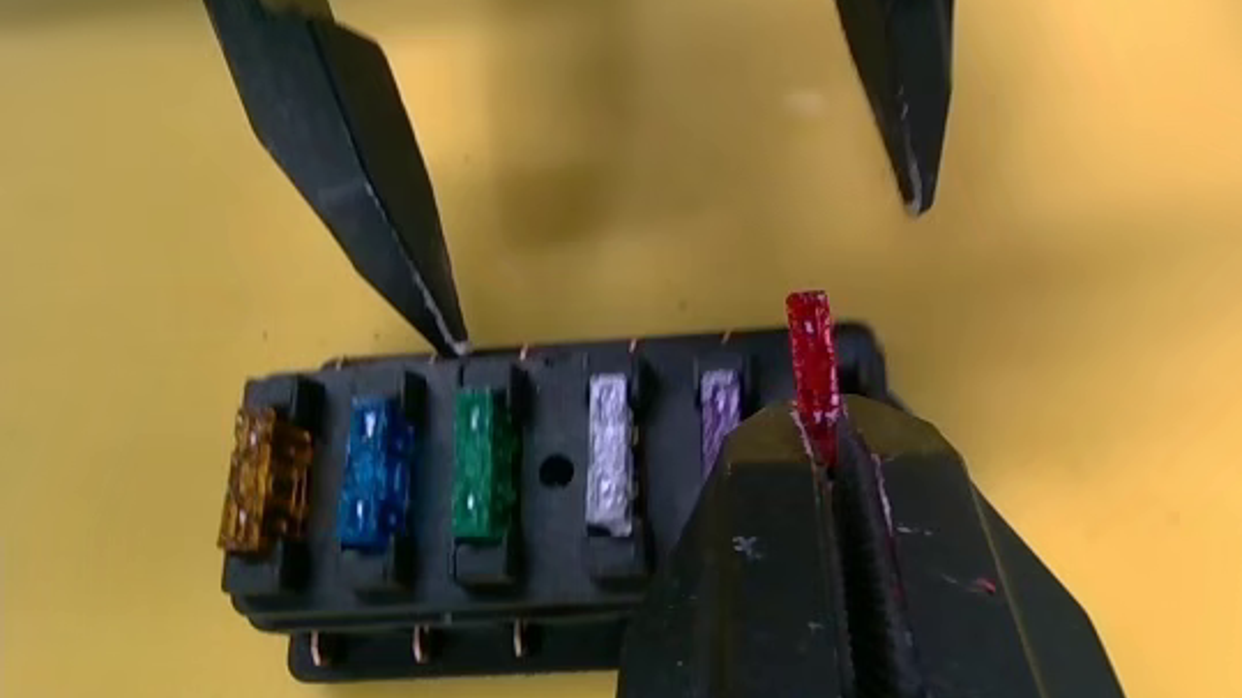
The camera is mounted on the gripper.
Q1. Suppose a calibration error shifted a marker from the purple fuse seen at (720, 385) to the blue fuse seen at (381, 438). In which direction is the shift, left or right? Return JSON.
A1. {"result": "left"}

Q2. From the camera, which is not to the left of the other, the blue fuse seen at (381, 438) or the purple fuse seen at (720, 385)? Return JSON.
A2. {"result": "the purple fuse"}

